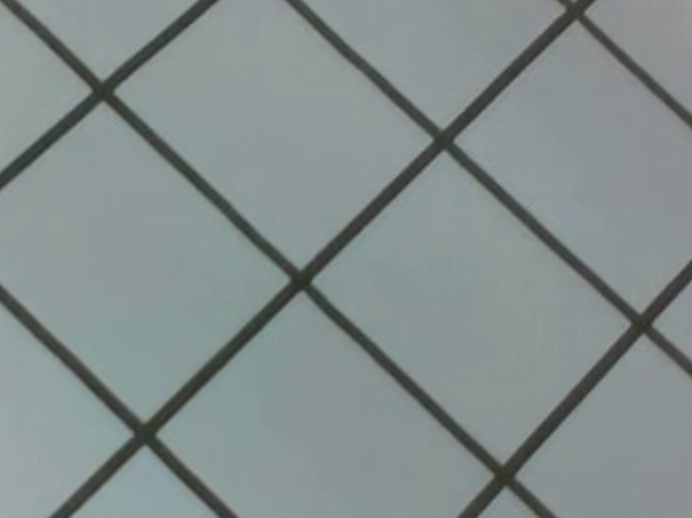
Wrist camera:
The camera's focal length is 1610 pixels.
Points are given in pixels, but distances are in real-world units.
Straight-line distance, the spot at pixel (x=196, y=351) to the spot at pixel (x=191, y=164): 1.4 in.
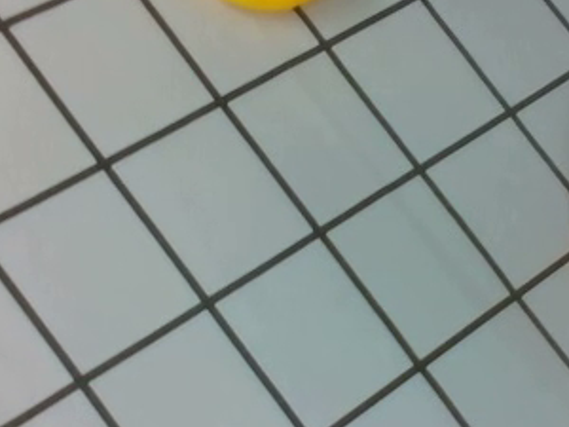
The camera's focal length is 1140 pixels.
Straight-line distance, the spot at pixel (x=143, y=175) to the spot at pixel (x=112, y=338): 1.9 in.
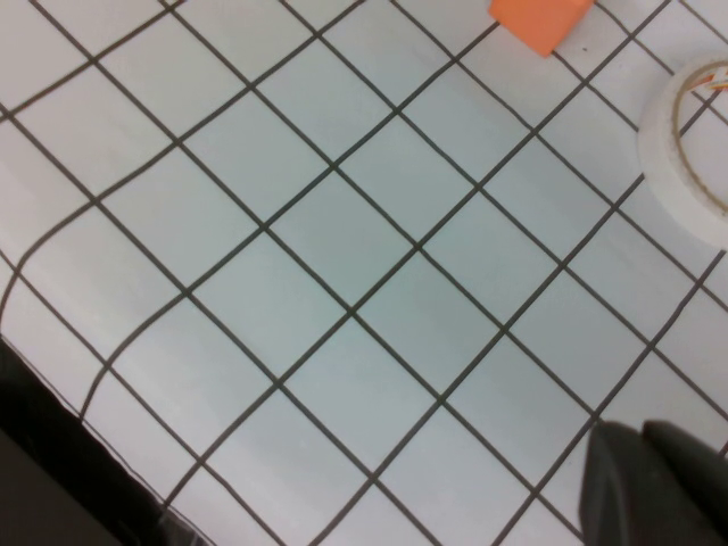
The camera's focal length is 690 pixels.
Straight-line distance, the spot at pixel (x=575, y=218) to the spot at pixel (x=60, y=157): 8.3 in.
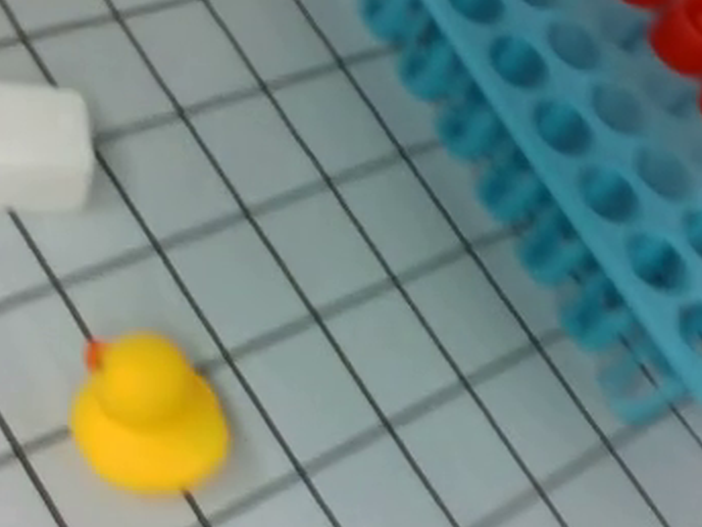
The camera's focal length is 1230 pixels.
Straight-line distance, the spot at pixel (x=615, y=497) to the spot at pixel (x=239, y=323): 6.1 in.
